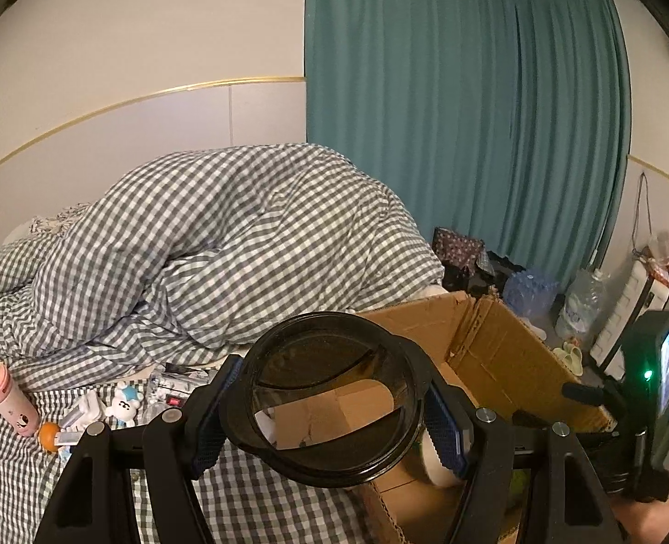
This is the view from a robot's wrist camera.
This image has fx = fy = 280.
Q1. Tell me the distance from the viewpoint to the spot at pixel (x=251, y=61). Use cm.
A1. 93.2 cm

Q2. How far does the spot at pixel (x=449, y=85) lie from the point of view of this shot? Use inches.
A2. 53.4 in

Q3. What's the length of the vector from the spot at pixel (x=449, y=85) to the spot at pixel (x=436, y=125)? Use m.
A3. 0.294 m

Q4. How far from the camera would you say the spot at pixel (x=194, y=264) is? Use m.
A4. 0.400 m

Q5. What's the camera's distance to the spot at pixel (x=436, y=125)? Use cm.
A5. 147.6 cm

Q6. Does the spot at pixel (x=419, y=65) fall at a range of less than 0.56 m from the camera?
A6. No

